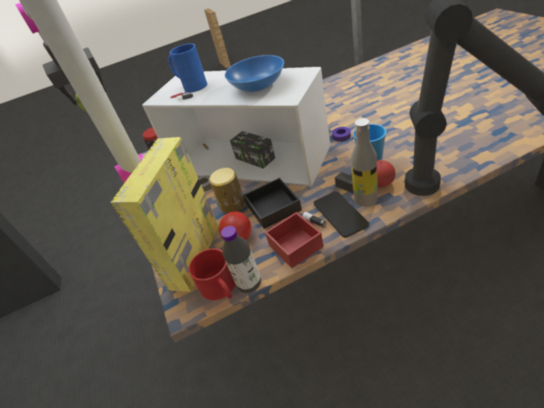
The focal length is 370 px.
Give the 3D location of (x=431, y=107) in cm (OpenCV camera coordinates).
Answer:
(34.0, -20.7, 79.8)

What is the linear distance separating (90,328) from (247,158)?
1225mm

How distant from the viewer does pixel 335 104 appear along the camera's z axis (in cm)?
138.0

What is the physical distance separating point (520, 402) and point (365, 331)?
1.741ft

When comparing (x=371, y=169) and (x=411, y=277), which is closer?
(x=371, y=169)

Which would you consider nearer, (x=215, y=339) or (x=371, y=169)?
(x=371, y=169)

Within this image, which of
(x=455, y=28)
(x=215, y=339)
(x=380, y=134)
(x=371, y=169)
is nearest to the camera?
(x=455, y=28)

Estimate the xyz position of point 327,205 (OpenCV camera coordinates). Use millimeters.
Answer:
(145, 4, 981)

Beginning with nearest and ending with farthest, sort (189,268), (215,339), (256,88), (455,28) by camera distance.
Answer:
(455,28), (189,268), (256,88), (215,339)

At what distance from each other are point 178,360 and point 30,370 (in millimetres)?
699

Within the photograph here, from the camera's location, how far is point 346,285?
166.1 centimetres

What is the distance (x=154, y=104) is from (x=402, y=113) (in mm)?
788

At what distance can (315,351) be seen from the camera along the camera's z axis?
1.468m

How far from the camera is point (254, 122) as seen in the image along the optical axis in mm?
1242

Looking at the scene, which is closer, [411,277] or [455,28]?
[455,28]

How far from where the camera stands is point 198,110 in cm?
129.6

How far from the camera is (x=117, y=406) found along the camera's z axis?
4.821 ft

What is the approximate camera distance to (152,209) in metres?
0.729

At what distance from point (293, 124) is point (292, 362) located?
909 millimetres

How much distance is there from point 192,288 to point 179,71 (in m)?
0.597

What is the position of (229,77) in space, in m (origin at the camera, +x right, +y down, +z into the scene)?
(-0.116, -0.345, 1.018)

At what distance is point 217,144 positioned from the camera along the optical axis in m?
1.327

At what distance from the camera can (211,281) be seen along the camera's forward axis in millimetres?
797
